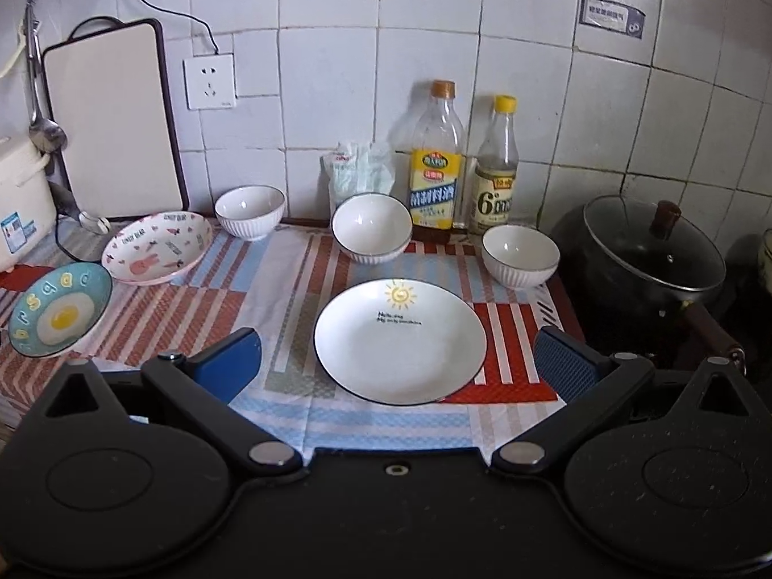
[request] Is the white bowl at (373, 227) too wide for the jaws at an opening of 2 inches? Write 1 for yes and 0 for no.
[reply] 1
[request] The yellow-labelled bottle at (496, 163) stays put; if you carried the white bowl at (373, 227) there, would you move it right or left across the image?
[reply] right
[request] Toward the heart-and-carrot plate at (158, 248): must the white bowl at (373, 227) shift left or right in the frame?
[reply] left
